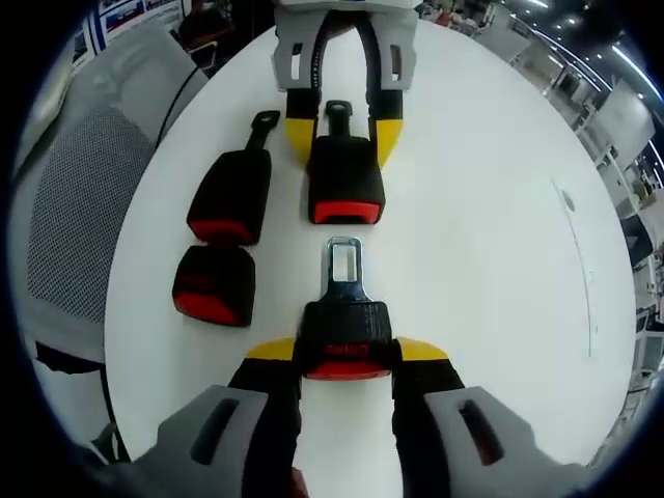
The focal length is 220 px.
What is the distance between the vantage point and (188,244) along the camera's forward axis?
0.483 feet

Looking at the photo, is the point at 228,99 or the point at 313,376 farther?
the point at 228,99

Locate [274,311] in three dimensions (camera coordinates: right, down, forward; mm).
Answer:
(-42, 41, 136)

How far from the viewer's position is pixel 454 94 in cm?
25.8

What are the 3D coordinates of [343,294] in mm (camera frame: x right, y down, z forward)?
(4, 28, 134)

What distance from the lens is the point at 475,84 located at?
295 millimetres

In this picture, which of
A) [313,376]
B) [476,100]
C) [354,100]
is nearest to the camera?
[313,376]

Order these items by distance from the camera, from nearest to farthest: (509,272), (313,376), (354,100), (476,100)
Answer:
1. (313,376)
2. (509,272)
3. (354,100)
4. (476,100)

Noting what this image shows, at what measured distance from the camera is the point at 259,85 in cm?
23.8

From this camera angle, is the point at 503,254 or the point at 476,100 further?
the point at 476,100

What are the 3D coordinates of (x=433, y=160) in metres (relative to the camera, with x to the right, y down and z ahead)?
(0.097, -0.091, 0.198)

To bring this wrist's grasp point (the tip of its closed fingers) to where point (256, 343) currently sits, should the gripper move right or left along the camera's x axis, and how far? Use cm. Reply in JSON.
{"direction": "left", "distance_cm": 5.7}

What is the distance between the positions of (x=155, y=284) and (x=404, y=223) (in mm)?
210

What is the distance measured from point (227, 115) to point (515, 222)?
0.356m

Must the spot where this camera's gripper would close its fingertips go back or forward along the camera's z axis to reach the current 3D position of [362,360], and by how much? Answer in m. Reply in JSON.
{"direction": "back", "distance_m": 0.019}

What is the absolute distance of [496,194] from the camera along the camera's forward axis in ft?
0.635

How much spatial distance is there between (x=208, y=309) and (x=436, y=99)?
0.363 metres

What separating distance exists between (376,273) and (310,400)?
98 mm

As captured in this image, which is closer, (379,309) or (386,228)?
(379,309)

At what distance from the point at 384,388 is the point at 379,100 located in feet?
0.639

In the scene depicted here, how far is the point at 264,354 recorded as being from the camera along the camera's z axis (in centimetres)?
8.6

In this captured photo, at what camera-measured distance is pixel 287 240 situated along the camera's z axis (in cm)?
15.5

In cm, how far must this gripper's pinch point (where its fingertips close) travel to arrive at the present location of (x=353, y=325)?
2.2

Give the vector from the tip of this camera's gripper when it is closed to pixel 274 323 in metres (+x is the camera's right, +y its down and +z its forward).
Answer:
(-0.045, -0.014, 0.007)

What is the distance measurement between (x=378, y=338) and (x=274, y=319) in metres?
0.067

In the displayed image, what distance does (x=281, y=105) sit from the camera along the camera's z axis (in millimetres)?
216

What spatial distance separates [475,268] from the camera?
0.159 metres
